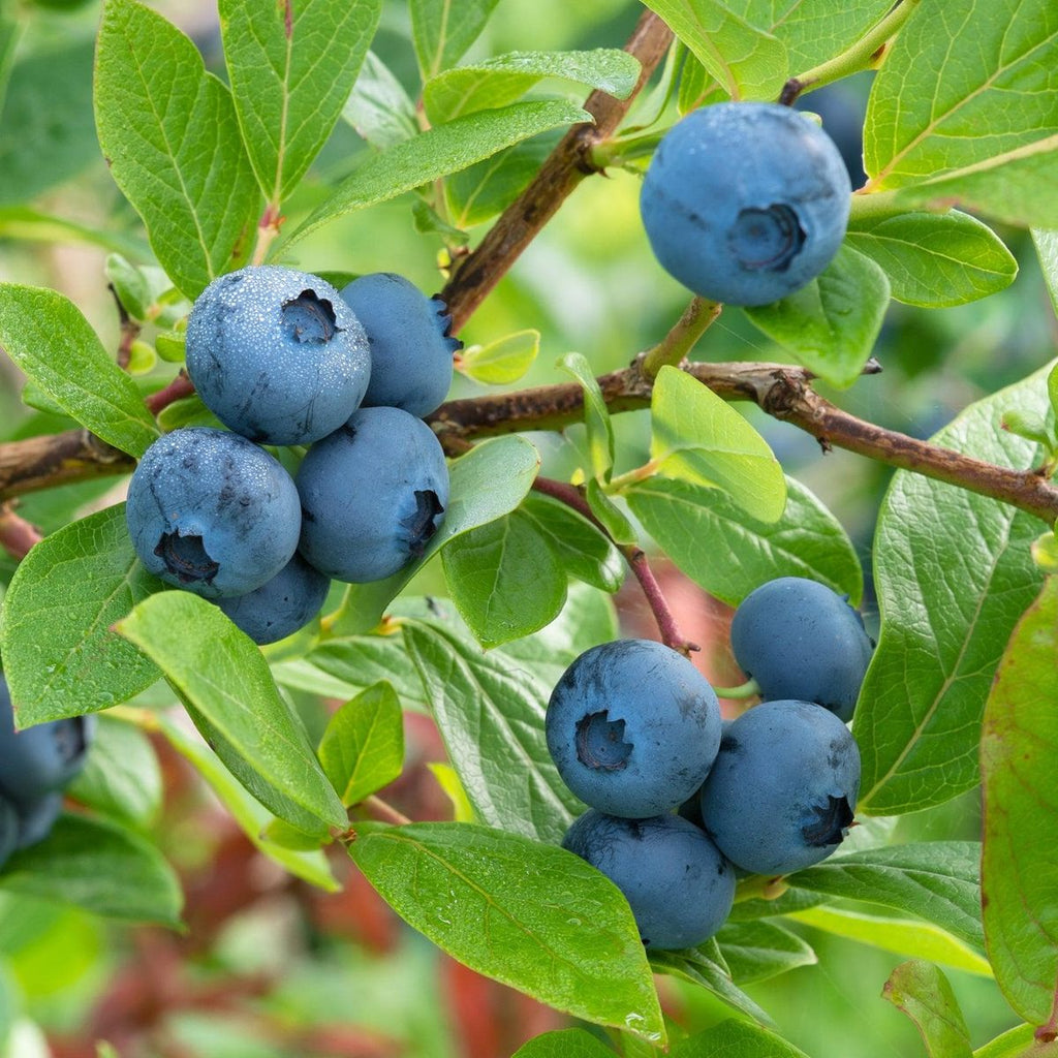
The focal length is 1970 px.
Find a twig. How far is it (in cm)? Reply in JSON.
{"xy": [552, 183], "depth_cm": 17.3}
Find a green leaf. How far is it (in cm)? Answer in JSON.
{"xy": [944, 614], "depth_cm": 17.6}
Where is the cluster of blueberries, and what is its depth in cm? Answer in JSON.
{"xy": [710, 764], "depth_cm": 15.9}
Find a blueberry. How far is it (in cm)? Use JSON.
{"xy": [746, 203], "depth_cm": 13.5}
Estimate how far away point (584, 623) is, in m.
0.215
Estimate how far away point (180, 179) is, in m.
0.165
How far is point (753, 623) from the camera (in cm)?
17.4
